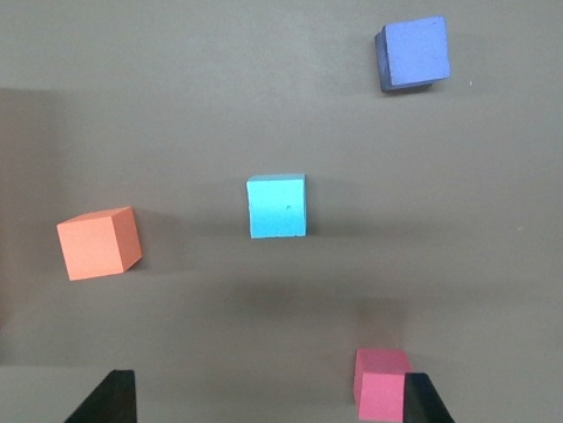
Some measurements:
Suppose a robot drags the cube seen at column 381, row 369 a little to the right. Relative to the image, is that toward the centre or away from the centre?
away from the centre
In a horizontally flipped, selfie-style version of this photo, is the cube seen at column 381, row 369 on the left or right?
left
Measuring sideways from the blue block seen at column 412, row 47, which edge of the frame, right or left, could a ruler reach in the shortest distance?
right
